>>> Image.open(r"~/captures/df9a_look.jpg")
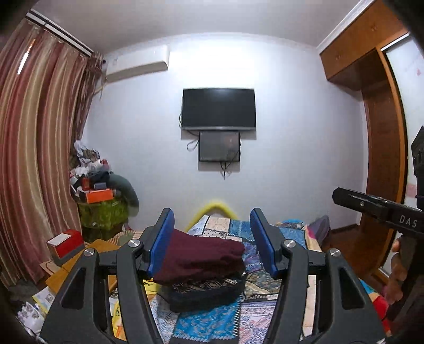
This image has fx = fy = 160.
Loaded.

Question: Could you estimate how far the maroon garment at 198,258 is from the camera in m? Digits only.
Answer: 0.38

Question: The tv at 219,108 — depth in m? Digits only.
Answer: 1.48

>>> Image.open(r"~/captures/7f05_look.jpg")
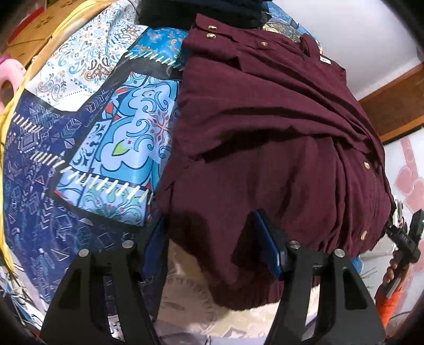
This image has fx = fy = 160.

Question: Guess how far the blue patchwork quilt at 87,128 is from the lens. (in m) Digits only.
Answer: 0.14

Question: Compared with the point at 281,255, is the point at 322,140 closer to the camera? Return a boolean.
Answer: false

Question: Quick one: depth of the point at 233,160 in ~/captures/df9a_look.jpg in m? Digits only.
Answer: 1.51

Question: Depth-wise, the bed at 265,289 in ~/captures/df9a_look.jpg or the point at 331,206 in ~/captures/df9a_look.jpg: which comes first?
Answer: bed at 265,289 in ~/captures/df9a_look.jpg

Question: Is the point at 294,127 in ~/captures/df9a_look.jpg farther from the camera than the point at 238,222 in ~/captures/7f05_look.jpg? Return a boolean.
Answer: true

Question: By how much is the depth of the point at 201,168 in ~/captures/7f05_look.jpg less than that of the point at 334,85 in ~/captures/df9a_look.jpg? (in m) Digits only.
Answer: 1.33

